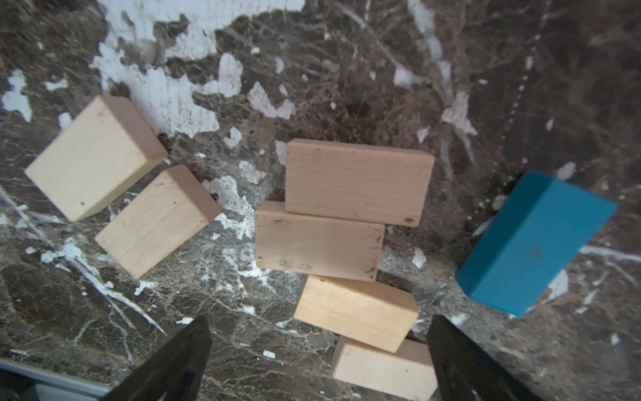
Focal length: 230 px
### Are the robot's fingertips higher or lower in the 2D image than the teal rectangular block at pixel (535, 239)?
lower

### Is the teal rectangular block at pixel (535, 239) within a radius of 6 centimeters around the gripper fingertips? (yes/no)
no

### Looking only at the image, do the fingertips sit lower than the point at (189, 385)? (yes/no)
no

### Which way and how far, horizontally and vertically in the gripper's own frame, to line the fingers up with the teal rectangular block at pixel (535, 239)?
9.2 centimeters right, 3.1 centimeters up

